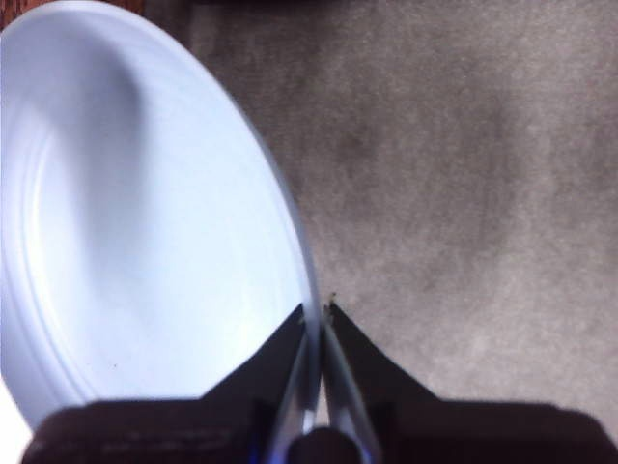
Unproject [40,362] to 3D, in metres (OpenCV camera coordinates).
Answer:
(-0.131, 0.063, 0.208)

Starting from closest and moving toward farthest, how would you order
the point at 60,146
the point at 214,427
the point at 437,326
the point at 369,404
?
the point at 214,427
the point at 369,404
the point at 60,146
the point at 437,326

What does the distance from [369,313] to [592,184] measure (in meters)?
0.118

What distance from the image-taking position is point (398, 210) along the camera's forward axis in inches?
8.74

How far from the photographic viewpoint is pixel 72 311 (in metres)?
0.209

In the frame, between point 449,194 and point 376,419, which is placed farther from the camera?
point 449,194

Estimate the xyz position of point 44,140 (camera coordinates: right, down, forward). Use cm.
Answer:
(-11.8, -3.9, 19.0)

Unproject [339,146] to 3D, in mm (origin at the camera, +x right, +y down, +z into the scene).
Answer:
(12, -46, 237)

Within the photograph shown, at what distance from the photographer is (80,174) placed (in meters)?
0.192

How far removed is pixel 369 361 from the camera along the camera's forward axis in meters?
0.094

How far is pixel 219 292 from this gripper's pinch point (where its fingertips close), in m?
0.061

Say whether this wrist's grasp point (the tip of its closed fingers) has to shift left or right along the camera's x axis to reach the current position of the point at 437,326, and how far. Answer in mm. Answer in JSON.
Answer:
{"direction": "right", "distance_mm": 59}

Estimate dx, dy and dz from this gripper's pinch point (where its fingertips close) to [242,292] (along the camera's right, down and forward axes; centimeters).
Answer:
(-2.9, -0.6, 4.0)

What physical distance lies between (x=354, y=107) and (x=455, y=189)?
6.9cm

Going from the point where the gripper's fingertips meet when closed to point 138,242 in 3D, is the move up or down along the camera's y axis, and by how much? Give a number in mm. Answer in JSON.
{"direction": "up", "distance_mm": 25}

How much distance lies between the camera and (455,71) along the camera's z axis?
0.207m

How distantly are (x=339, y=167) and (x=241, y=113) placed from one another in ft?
0.403

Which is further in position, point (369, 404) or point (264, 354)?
point (264, 354)

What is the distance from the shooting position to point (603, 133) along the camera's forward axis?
17.9cm

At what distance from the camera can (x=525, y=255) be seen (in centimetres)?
19.5

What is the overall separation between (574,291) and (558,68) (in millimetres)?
95

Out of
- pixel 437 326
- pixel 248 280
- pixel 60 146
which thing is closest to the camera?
pixel 248 280

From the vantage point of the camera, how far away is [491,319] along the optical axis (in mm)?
202

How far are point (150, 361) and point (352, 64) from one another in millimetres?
177

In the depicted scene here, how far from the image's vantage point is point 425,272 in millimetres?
216

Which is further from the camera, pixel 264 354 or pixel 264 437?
pixel 264 354

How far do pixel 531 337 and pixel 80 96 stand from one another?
21.5 centimetres
